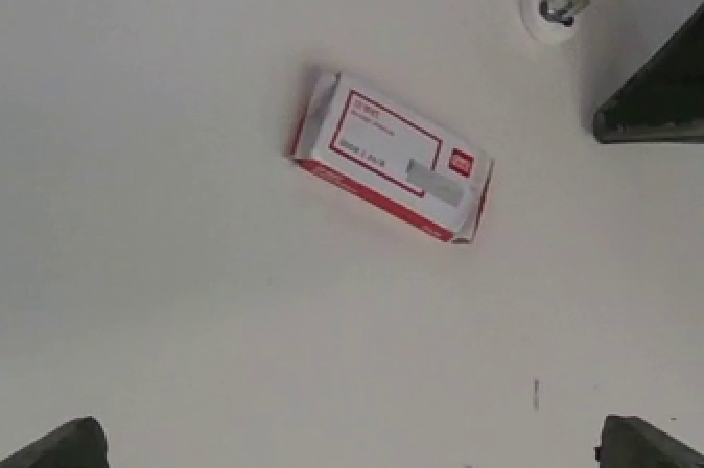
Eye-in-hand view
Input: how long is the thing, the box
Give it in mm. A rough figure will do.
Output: 78mm
